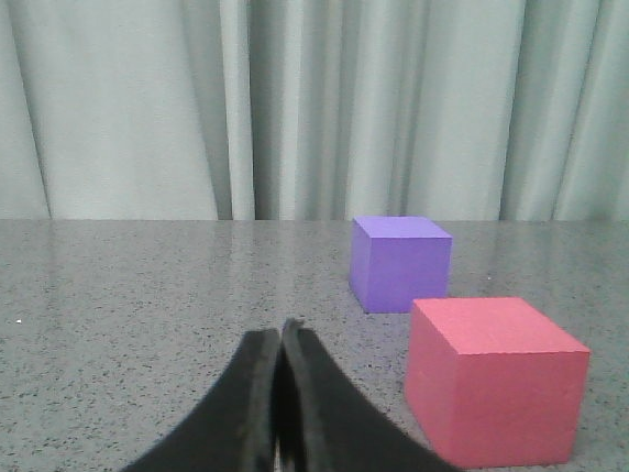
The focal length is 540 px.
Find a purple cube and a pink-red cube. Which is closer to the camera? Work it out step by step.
Purple cube: pixel (399, 262), depth ≈ 39.7 cm
Pink-red cube: pixel (497, 379), depth ≈ 23.5 cm
Compare the depths: 23.5 < 39.7
Closer: pink-red cube
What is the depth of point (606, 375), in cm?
32.9
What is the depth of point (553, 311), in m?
0.419
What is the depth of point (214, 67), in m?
0.626
